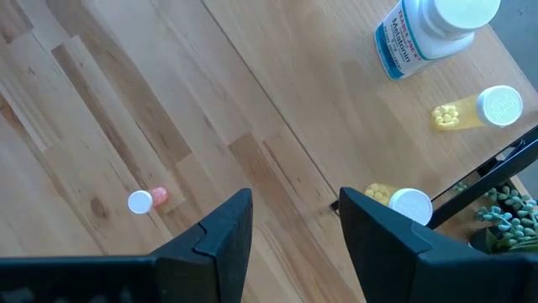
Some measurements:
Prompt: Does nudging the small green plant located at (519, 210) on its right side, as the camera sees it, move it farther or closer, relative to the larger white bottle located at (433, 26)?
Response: closer

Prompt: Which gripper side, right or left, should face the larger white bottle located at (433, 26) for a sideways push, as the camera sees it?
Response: right

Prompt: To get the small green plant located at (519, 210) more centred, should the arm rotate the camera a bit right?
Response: yes

